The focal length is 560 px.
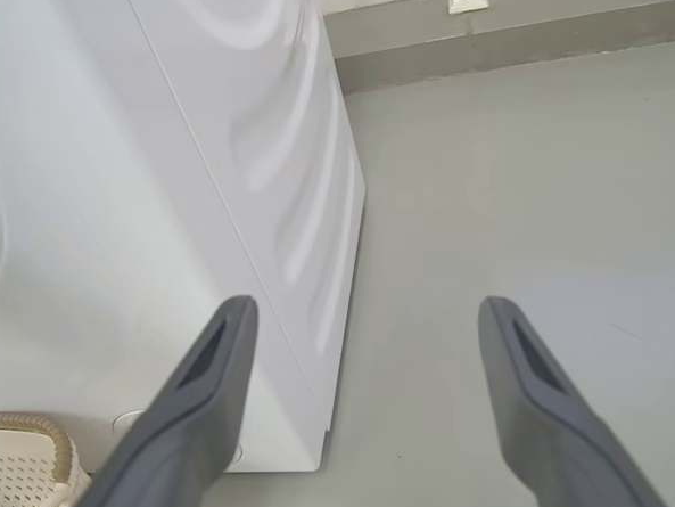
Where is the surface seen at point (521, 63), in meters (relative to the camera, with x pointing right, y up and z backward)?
(0.306, 0.315, -0.915)

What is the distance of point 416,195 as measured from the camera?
0.735 metres

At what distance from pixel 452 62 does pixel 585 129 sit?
0.269 m

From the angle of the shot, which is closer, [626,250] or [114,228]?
[114,228]

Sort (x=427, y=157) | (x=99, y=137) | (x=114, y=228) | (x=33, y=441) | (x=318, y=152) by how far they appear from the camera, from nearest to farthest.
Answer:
(x=99, y=137) < (x=114, y=228) < (x=33, y=441) < (x=318, y=152) < (x=427, y=157)

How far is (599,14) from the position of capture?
853 mm

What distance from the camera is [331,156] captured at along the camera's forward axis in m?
0.585

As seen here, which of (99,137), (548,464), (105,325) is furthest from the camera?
(105,325)

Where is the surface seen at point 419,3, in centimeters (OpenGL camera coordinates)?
(15.4, 46.5, -102.8)

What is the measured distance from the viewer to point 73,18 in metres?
0.225

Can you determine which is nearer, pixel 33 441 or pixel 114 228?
pixel 114 228

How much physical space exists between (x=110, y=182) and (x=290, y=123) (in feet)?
0.713

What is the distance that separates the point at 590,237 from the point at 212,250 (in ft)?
1.457

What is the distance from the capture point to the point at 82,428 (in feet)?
1.487

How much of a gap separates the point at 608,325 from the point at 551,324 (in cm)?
5.0

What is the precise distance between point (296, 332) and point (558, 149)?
479 mm

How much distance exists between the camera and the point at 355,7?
3.419 feet

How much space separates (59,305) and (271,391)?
0.472 ft

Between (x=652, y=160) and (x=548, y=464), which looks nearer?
(x=548, y=464)

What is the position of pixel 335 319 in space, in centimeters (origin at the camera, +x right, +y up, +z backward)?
(-0.1, -6.2, -54.5)

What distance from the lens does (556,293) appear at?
561 mm

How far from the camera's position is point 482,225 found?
66.3cm

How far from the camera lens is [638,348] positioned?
0.492 metres
